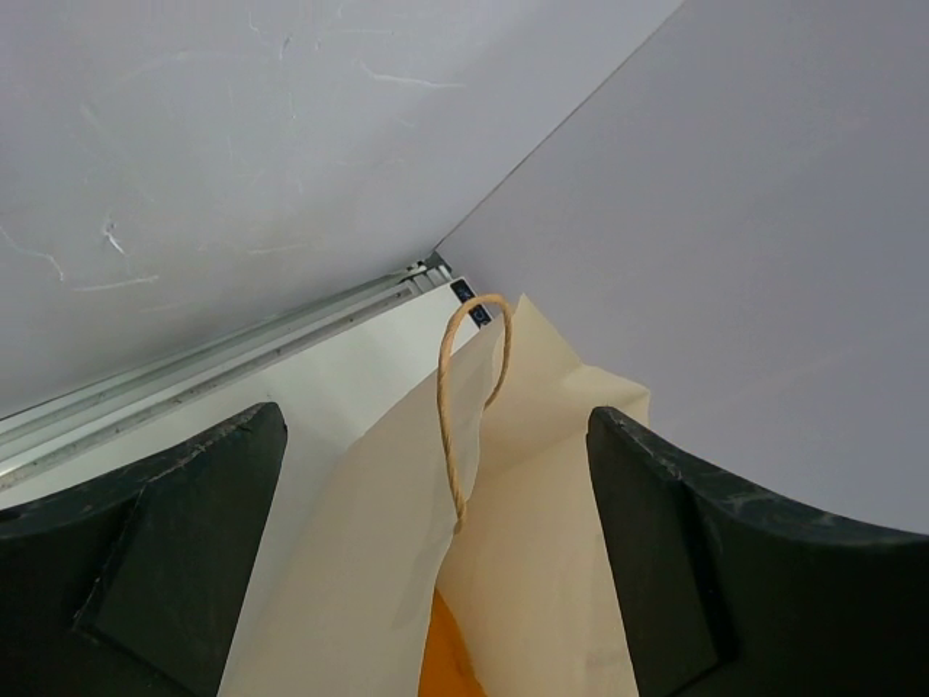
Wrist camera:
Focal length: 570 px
### Is the bag located at column 524, row 580 less than 600 millimeters from the gripper's fingertips? Answer yes or no.
yes

